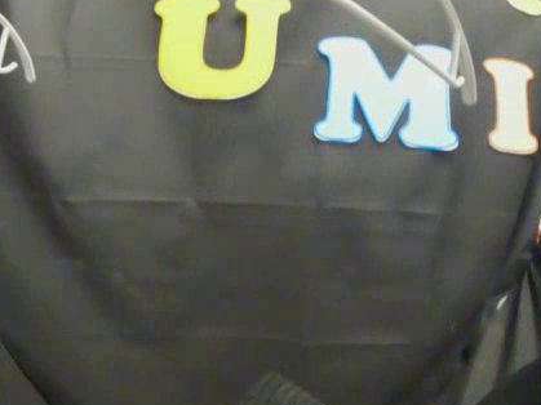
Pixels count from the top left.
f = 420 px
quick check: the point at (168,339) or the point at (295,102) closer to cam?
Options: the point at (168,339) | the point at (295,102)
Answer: the point at (295,102)
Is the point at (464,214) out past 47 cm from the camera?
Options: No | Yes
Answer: Yes
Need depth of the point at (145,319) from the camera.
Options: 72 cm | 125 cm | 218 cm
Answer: 72 cm
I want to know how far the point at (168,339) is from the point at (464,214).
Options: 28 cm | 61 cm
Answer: 61 cm
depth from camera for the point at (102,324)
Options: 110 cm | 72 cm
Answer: 72 cm
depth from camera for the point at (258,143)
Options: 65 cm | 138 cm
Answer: 65 cm
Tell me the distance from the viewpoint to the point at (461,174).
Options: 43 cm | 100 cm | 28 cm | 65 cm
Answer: 65 cm
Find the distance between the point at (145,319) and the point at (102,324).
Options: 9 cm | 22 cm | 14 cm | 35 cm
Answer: 9 cm
